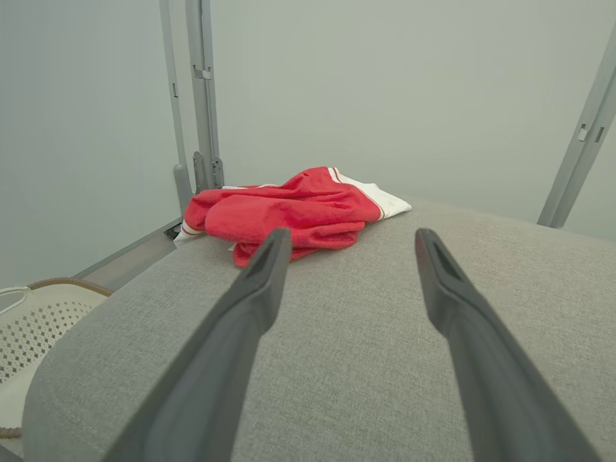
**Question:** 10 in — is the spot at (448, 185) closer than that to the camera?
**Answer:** no

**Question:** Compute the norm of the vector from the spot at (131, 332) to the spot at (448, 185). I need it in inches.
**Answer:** ~29.9 in

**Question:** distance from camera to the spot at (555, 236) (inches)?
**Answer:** ~16.8 in

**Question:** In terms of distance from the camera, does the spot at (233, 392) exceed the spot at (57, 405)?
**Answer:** no

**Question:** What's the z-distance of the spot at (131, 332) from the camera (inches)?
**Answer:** ~11.5 in

